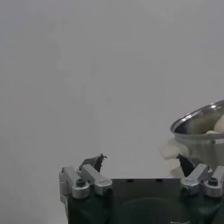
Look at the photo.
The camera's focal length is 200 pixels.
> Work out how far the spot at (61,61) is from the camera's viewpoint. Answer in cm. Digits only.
65.1
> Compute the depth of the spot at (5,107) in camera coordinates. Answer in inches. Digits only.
25.4
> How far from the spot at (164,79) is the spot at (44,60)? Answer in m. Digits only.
0.392
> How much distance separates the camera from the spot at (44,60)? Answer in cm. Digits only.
64.6
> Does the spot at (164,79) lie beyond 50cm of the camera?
Yes
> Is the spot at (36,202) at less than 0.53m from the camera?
No
